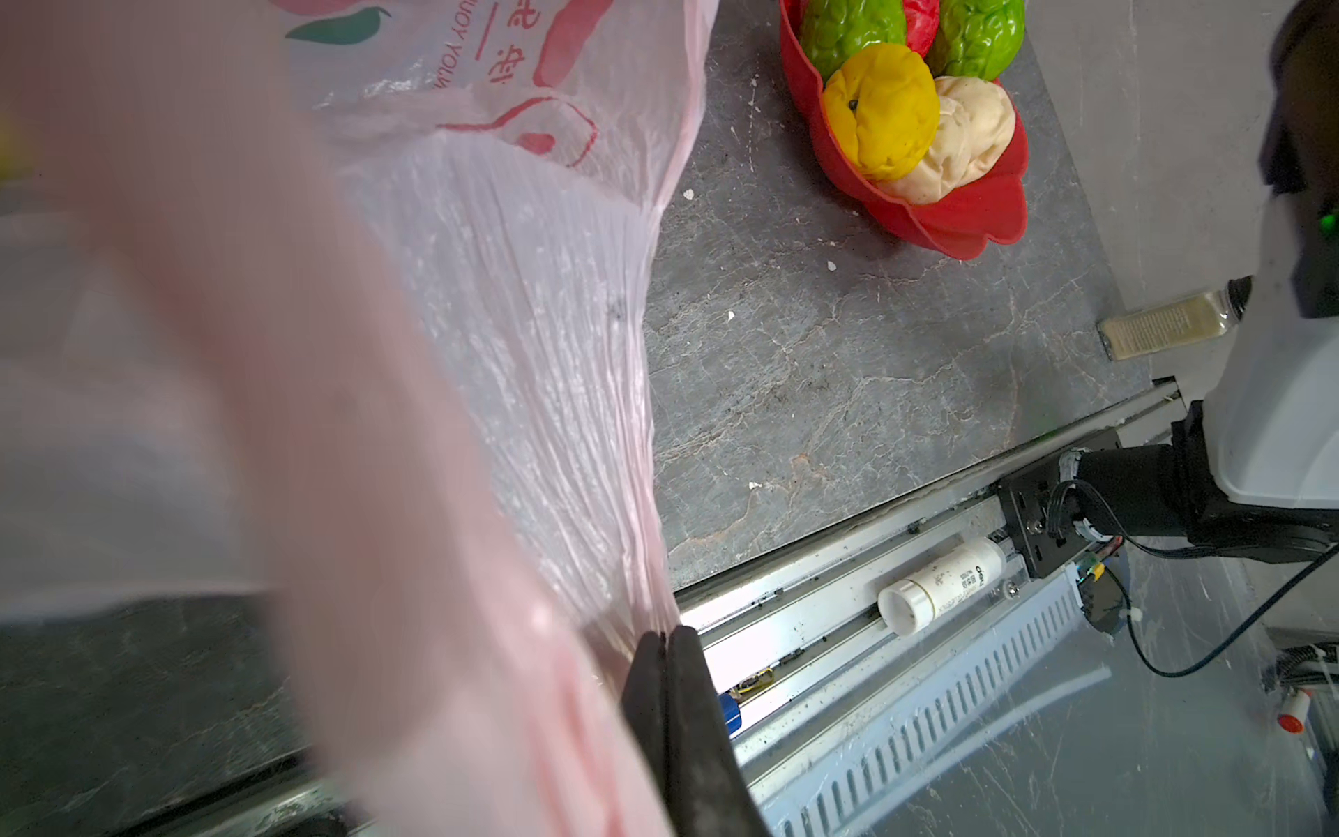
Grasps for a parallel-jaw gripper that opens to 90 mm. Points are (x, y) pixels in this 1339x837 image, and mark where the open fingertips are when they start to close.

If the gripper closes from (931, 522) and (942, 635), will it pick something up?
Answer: Yes

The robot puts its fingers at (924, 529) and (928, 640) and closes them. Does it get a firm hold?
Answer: Yes

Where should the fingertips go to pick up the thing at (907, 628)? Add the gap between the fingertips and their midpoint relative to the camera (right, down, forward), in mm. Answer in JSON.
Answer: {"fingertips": [[916, 520], [958, 636]], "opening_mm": 70, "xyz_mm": [169, 106, 295]}

